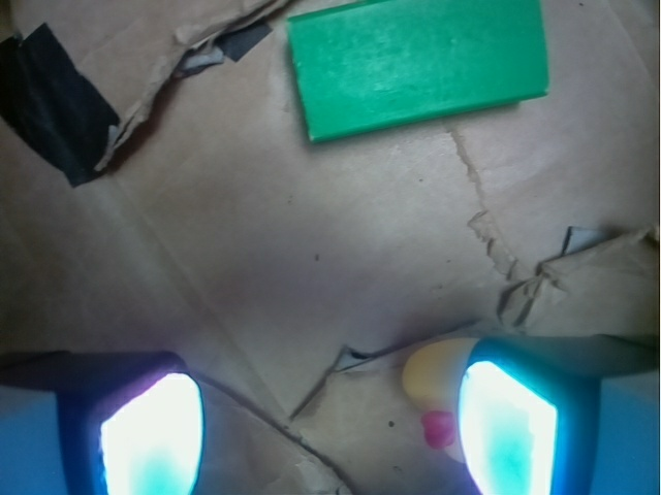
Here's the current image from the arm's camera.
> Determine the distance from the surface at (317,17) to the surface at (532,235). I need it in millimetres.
84 millimetres.
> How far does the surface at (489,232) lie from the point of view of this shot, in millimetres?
99 millimetres.
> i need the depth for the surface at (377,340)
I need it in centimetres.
10.8 centimetres.
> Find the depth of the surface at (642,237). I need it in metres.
0.086 metres.
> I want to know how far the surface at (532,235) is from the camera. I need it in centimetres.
9.9 centimetres.
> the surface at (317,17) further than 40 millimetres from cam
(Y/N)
Y.
